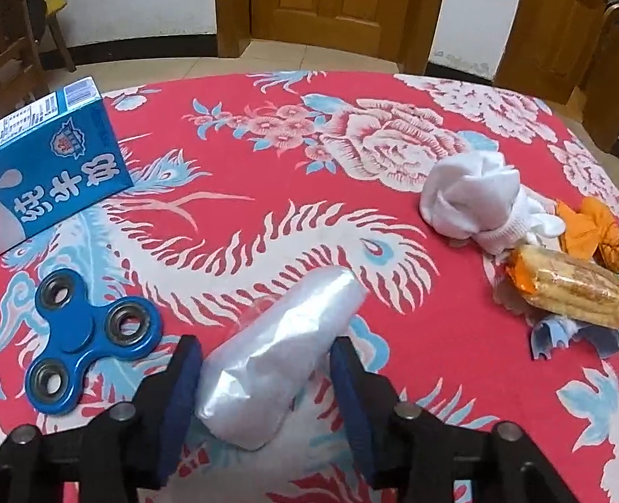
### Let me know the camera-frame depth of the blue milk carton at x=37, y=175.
about 14.0 cm

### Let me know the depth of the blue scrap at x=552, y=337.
about 13.5 cm

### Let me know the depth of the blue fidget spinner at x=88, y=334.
about 12.2 cm

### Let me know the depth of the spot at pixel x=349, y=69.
about 148.9 cm

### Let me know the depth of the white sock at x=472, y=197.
about 15.3 cm

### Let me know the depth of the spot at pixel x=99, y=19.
about 125.9 cm

